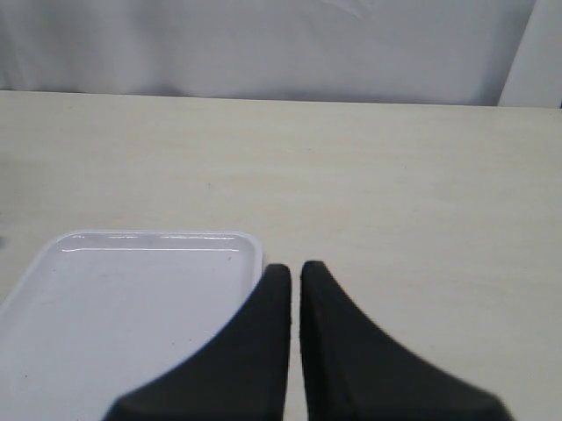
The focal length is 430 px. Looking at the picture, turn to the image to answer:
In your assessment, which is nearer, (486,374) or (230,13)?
(486,374)

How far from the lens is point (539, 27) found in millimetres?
628

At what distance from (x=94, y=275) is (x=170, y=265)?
0.066m

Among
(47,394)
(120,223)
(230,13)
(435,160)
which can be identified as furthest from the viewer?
(230,13)

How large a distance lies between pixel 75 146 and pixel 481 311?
510mm

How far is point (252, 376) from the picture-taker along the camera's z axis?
62 mm

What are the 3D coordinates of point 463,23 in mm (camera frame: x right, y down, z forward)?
(271, -253, 647)

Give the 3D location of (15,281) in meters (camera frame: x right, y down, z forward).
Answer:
(-0.227, 0.076, 0.375)

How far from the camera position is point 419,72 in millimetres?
697

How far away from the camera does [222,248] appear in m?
0.414

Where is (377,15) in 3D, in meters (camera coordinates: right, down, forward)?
(0.145, -0.266, 0.649)

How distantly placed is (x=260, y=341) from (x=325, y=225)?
1.213 ft

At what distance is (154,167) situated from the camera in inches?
20.93

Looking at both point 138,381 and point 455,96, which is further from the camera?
point 455,96

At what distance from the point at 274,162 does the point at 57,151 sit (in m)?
0.280

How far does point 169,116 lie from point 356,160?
0.957 ft

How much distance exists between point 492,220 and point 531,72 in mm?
344

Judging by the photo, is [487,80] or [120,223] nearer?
[120,223]

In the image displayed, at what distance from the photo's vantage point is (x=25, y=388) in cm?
29.9

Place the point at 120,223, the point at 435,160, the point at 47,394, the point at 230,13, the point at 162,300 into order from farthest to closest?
the point at 230,13
the point at 435,160
the point at 120,223
the point at 162,300
the point at 47,394

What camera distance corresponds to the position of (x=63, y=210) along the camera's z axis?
0.458 meters

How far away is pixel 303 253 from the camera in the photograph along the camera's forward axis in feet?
1.339

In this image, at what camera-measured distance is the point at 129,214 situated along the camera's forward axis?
454mm
